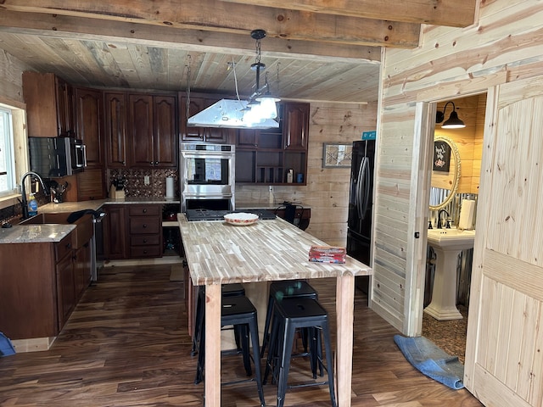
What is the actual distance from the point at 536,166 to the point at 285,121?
152 inches

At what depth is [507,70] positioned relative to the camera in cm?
218

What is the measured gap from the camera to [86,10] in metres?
2.32

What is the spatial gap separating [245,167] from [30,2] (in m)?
3.73

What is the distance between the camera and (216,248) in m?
2.52

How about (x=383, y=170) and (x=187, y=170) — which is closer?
(x=383, y=170)

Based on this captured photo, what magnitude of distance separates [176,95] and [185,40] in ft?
7.11

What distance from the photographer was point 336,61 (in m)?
3.48

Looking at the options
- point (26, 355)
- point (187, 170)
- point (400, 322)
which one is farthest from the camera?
point (187, 170)

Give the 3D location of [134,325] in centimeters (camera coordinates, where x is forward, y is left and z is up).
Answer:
(332, 117, -104)

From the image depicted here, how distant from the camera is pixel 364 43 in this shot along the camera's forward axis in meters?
2.92

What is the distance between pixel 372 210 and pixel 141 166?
3.05 meters

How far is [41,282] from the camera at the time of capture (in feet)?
9.27

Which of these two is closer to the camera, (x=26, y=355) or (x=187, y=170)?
(x=26, y=355)

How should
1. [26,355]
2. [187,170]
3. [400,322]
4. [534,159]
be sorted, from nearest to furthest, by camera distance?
[534,159] < [26,355] < [400,322] < [187,170]

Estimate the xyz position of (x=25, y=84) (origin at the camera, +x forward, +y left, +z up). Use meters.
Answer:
(3.91, 2.48, 1.20)

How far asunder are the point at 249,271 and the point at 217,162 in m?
3.29

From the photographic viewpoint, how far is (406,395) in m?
2.42

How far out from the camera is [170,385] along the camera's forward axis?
8.09ft

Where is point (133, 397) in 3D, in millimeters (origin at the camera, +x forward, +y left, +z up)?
(2338, 830, -1167)

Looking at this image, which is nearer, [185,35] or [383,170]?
[185,35]

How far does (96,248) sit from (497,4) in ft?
15.1

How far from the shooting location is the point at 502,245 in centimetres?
219
